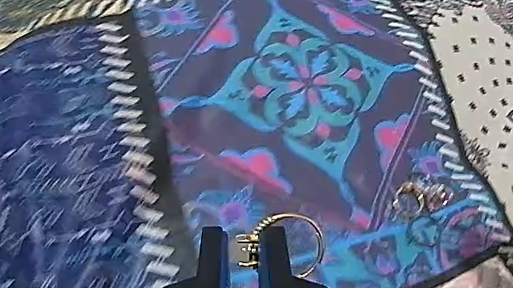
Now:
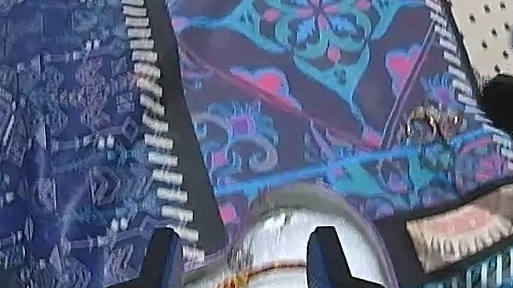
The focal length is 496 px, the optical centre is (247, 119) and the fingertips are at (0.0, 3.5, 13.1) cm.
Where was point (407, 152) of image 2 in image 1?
[394, 230]
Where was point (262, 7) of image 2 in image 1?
[251, 82]
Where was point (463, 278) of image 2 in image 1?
out of view
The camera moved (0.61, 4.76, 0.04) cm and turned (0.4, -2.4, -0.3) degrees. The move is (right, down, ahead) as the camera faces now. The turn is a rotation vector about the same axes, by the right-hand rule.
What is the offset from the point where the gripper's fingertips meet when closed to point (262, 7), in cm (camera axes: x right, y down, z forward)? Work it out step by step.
Same point in image 1: (251, 82)
Lens distortion: small
With the camera's turn undone = (251, 82) rotated by (-0.4, 2.4, 0.3) degrees = (272, 86)
Disparity in y = 86 - 7 = 79 px
Pixels from centre = 86 - 119 = -33 px
Depth = (focal length × move down - pixels from centre × move ahead) / disparity = (496 × 4.76 - (-33) × 0.04) / 79 = (2360.96 - (-1.32)) / 79 = 2362.28 / 79 = 29.9 cm
Right of the camera = (x - centre x) × depth / focal length = (262 - 247) × 29.9 / 496 = 0.9 cm
Down from the camera = (y - centre y) × depth / focal length = (7 - 119) × 29.9 / 496 = -6.8 cm
Offset = (right, down, depth) - fingertips = (0.9, -6.8, 29.9) - (0.0, 3.5, 13.1) = (0.9, -10.3, 16.8) cm
Between the fingers? no
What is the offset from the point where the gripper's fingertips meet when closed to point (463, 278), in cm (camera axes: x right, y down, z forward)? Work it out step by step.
Same point in image 1: out of view, so can't triangulate
Depth by eye ≈ 22.1 cm
Right of the camera ≈ 10.8 cm
Down from the camera ≈ 8.0 cm
Offset = (right, down, depth) - fingertips = (10.8, 8.0, 22.1) - (0.0, 3.5, 13.1) = (10.8, 4.5, 9.0) cm
Between the fingers? no
